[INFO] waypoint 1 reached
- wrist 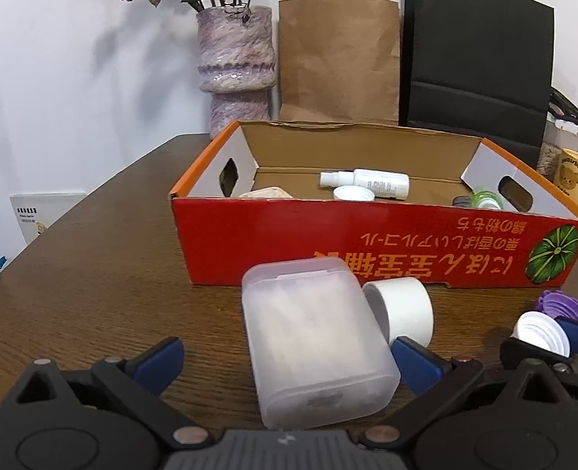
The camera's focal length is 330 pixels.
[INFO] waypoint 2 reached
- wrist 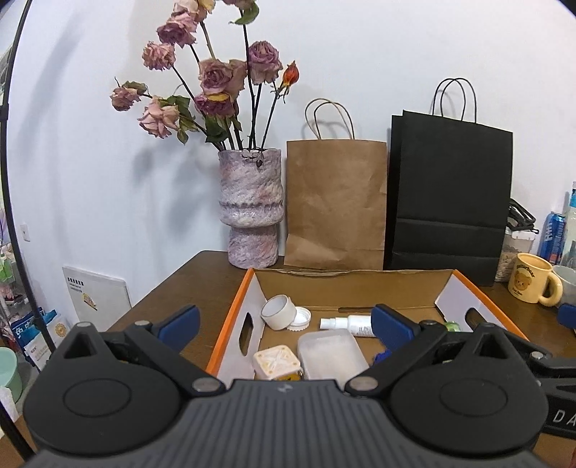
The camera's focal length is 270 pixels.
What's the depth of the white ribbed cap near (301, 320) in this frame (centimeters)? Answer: Maybe 35.8 cm.
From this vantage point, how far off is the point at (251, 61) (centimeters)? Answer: Depth: 34.9 cm.
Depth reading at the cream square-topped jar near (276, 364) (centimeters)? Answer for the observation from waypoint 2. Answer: Somewhere near 25.6 cm.
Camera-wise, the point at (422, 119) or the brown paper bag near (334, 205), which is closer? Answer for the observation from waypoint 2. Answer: The nearer one is the point at (422, 119).
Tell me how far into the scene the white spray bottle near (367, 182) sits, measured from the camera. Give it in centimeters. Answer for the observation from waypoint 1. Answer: Its depth is about 34.3 cm.
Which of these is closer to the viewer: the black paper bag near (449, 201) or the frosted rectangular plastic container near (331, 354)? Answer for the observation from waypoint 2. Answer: the frosted rectangular plastic container
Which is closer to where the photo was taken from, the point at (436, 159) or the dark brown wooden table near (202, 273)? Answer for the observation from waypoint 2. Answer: The point at (436, 159) is closest.
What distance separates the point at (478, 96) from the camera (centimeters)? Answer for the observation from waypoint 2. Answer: 44.3 cm or so.
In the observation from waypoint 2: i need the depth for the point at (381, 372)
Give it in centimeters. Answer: Roughly 6.5 cm.
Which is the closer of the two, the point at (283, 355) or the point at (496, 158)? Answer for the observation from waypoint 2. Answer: The point at (283, 355) is the nearer one.
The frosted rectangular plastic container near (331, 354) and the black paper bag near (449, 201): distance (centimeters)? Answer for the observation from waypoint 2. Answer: It comes to 36.8 cm.
